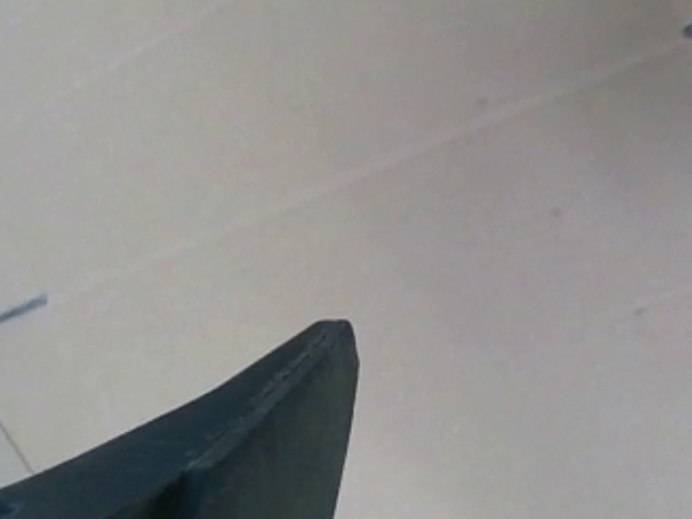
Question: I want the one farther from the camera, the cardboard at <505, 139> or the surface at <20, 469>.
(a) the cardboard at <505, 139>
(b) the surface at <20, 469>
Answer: b

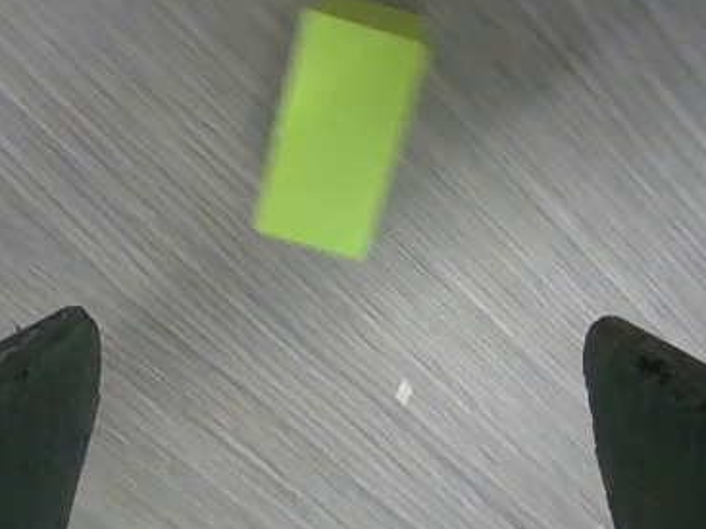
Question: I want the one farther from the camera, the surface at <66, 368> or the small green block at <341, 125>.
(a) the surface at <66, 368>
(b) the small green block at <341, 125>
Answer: b

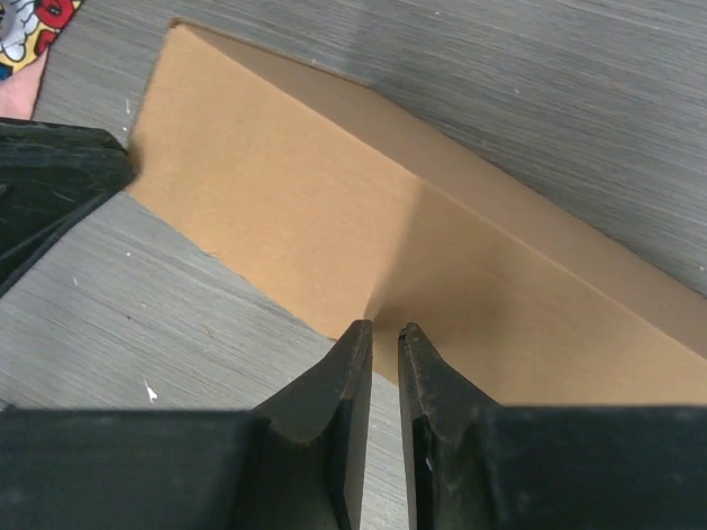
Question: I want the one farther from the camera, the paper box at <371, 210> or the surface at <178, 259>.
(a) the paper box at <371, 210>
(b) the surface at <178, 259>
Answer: b

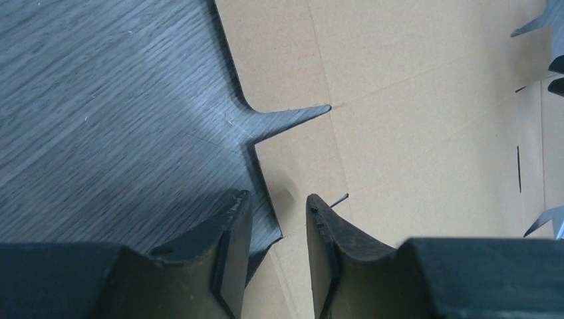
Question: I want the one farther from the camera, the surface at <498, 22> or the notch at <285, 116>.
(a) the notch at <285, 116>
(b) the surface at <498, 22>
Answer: b

